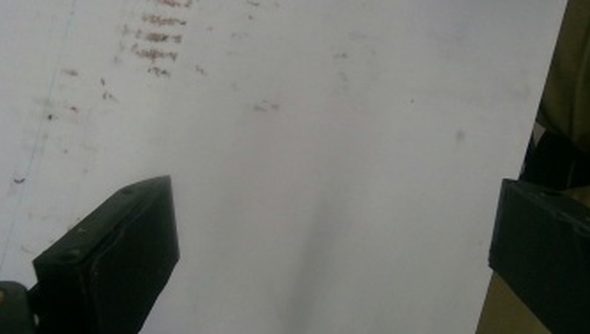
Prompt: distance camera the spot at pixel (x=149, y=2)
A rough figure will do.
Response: About 10 inches.

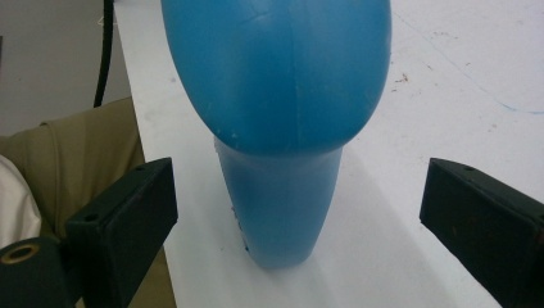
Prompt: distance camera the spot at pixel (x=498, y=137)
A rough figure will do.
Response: About 9 inches.

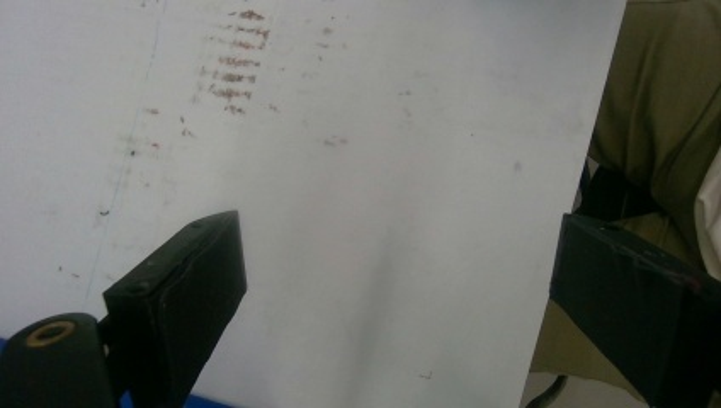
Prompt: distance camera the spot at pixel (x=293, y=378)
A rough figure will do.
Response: About 10 inches.

